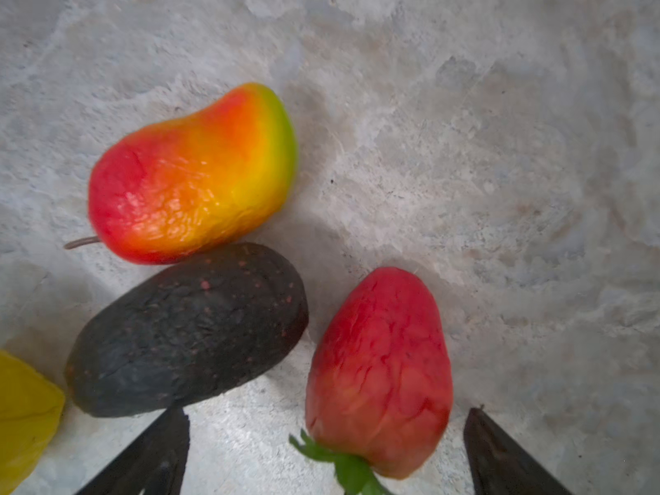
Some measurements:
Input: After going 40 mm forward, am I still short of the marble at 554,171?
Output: Yep
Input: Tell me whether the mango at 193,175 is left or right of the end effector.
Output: Easy: left.
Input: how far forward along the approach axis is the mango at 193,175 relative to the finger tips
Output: Approx. 4.4 cm.
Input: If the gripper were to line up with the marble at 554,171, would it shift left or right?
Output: That's right.
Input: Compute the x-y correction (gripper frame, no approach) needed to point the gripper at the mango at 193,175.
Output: To center the mango at 193,175 on the tool axis, the gripper moves 5.2 cm to the left and 6.7 cm up.
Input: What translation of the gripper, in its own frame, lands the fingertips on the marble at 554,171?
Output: The gripper should go 10.8 cm to the right, 6.3 cm up and 7.7 cm forward.
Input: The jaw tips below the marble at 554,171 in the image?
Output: Yep.
